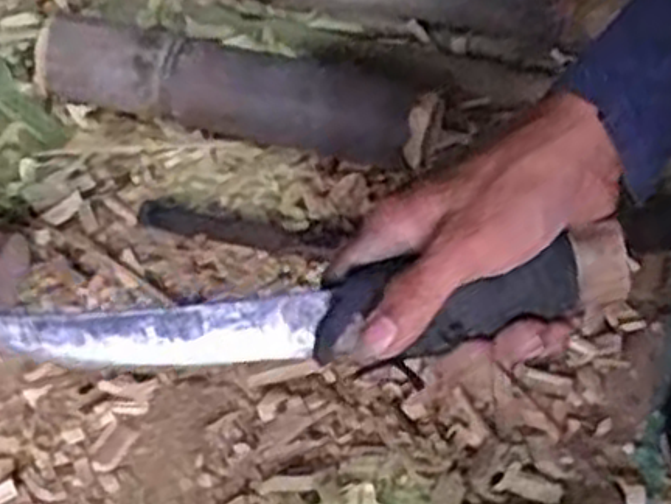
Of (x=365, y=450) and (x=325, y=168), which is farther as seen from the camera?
(x=325, y=168)

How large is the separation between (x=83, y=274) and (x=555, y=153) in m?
0.333

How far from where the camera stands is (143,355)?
0.497 metres

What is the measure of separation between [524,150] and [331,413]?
215mm

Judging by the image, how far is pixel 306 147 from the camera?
27.40 inches

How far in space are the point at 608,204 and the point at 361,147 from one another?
234mm

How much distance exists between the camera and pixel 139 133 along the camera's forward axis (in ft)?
2.345

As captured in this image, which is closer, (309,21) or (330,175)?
(330,175)

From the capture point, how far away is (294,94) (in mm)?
658

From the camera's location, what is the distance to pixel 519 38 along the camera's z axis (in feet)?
2.421

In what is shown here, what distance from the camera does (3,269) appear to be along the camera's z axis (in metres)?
0.611

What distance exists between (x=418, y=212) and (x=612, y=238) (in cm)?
9.1

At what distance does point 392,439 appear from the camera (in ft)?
1.903

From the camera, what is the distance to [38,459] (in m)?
0.585

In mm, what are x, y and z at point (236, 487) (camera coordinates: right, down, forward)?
(-54, 128, 571)

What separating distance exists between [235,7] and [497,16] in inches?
7.54

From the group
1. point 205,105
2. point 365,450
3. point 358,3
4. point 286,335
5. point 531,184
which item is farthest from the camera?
point 358,3

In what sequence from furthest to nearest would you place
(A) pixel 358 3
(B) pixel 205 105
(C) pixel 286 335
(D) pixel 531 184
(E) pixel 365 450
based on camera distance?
1. (A) pixel 358 3
2. (B) pixel 205 105
3. (E) pixel 365 450
4. (C) pixel 286 335
5. (D) pixel 531 184

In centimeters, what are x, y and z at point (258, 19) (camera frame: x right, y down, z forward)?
(-5.6, -16.8, 77.8)

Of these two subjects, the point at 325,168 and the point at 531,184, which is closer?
the point at 531,184

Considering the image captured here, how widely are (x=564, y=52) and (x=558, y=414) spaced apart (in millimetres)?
275

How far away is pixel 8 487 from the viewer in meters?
0.572

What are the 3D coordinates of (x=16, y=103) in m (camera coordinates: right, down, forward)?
(-0.217, -0.101, 0.728)
